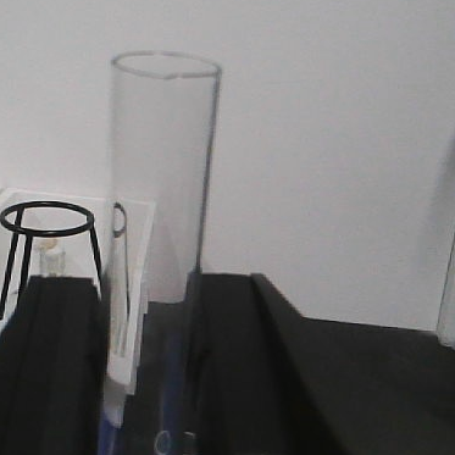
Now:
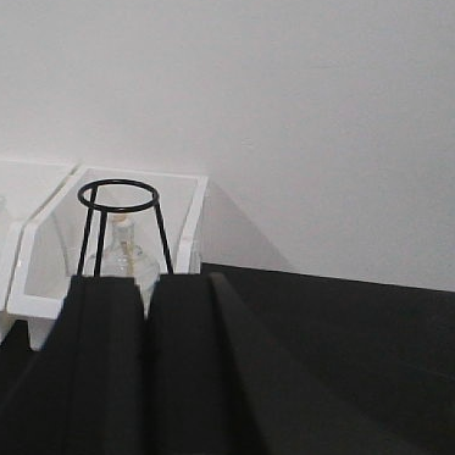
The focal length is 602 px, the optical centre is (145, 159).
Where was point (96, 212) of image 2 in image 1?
[21, 238]
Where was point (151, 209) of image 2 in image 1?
[86, 233]
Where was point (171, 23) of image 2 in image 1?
[111, 31]
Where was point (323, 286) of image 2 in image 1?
hidden
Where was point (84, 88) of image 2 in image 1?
[13, 101]
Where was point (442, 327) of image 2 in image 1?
[406, 368]
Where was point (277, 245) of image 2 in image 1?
hidden
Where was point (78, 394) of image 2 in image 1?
on the gripper
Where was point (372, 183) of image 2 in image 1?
[327, 210]
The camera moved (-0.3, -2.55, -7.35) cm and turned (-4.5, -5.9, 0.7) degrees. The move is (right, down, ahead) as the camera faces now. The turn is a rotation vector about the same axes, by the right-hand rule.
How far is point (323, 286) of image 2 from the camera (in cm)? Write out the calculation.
In image 1: hidden, so can't triangulate
Estimated depth: about 69.4 cm
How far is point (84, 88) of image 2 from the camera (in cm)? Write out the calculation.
In image 1: (13, 101)
Lens distortion: small
With the camera's turn undone = (13, 101) rotated by (4.5, 5.9, -0.7) degrees = (75, 55)
Parallax in y = 55 - 88 = -33 px
Pixels from centre = 55 - 159 = -104 px
Depth = (focal length * move down - pixels from centre * move ahead) / parallax = (602 * (-2.55) - (-104) * (-7.35)) / (-33) = (-1535.1 - 764.4) / (-33) = -2299.5 / (-33) = 69.7 cm
